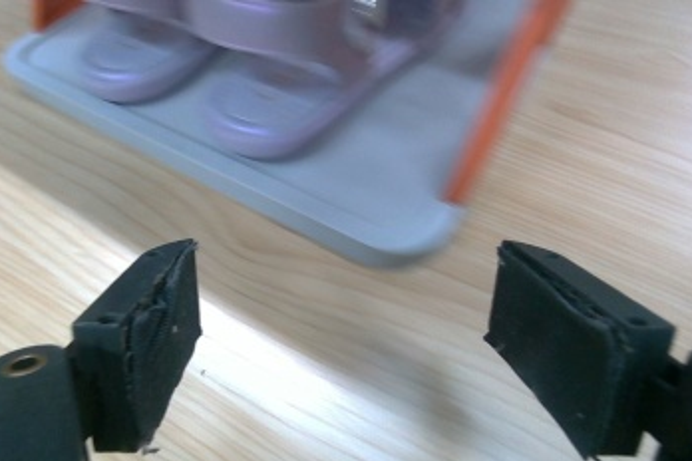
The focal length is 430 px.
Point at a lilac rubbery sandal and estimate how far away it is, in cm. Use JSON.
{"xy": [142, 54], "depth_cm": 19.0}
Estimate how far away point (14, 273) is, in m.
0.161
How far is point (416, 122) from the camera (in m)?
0.179
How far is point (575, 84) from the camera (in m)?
0.201
